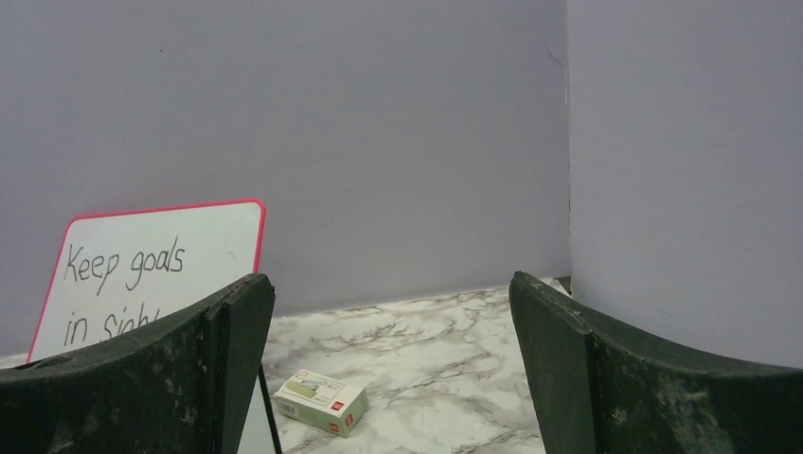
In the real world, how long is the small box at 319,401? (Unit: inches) About 4.6 in, I think.
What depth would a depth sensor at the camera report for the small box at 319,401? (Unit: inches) 20.2 in or so.
